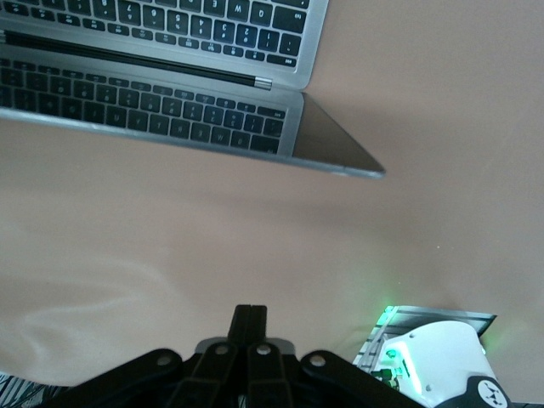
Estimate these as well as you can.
Input: For the spot at pixel (474, 290) and the laptop seen at (170, 42), whose distance to the camera is larger? Answer in a sentence.
Output: As for the spot at pixel (474, 290) and the laptop seen at (170, 42), the farther away is the spot at pixel (474, 290).
Input: Tell me the distance from the camera to the spot at pixel (416, 112). Answer in a sentence.
Output: The camera sees the spot at pixel (416, 112) at a depth of 13 inches.
Input: What's the range from the camera to the spot at pixel (25, 220)? Answer in a sentence.
Output: The spot at pixel (25, 220) is at a depth of 15 inches.
